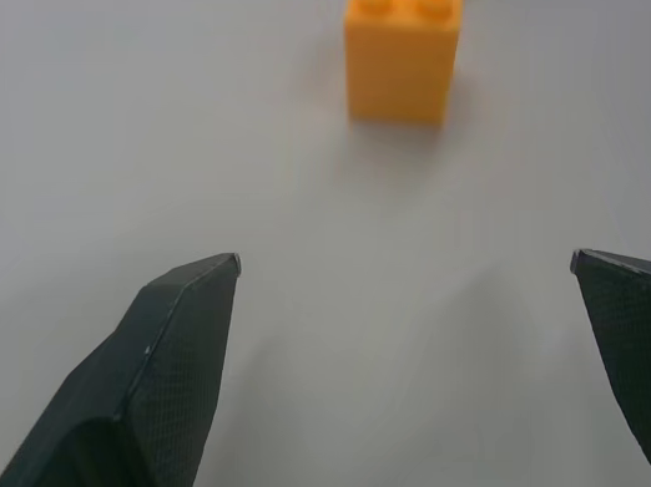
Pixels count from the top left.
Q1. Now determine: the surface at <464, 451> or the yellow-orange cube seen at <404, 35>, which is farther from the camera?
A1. The yellow-orange cube seen at <404, 35>.

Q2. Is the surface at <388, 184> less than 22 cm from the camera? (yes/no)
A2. Yes.

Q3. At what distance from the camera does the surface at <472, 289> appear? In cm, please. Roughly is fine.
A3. About 12 cm.

